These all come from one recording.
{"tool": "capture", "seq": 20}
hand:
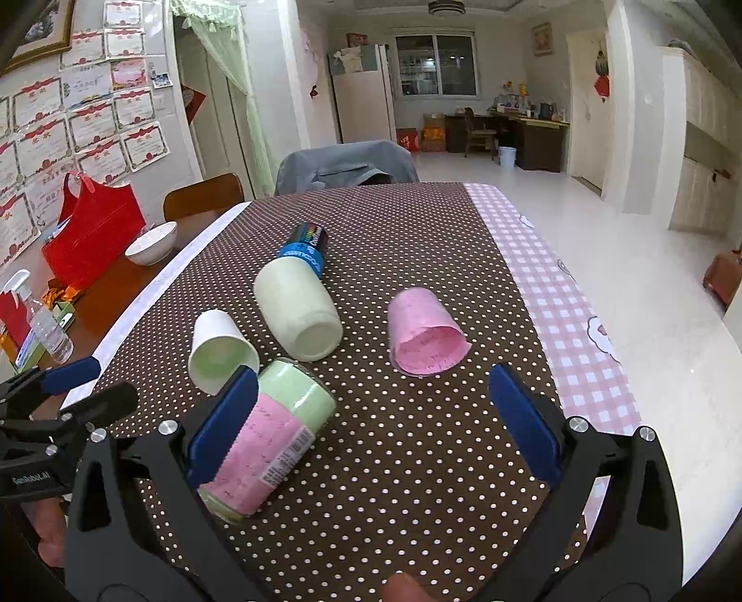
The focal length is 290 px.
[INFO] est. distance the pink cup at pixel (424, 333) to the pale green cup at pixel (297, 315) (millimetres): 116
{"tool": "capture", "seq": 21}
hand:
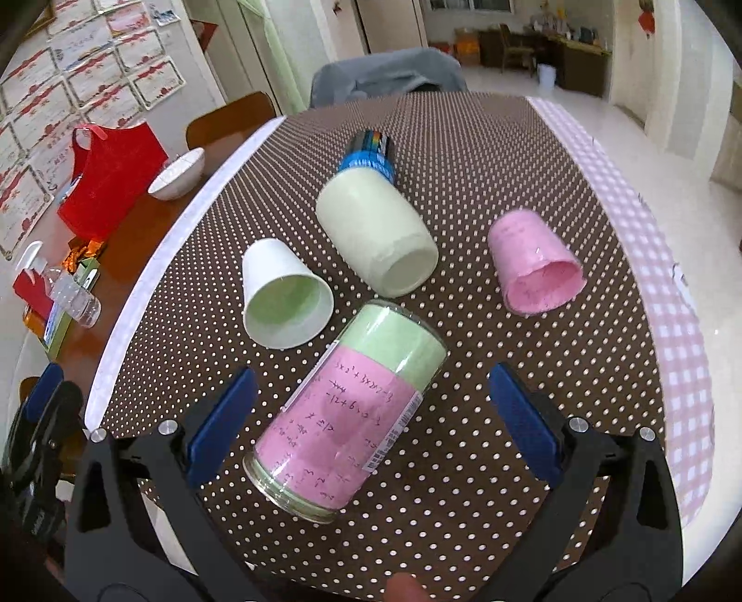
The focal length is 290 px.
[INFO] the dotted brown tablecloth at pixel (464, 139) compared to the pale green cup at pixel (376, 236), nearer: pale green cup
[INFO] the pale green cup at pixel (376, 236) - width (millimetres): 69
